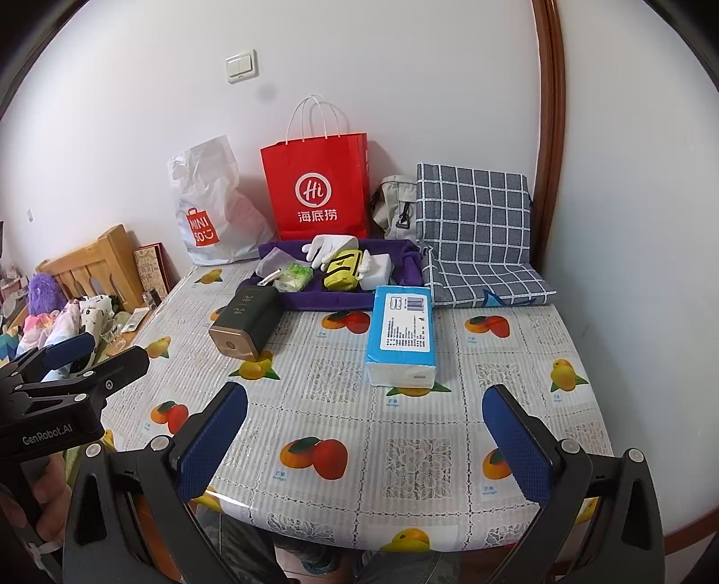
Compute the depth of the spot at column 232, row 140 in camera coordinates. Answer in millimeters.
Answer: 605mm
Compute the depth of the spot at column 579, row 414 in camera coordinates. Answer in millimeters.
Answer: 289mm
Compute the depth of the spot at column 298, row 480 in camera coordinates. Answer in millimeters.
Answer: 270mm
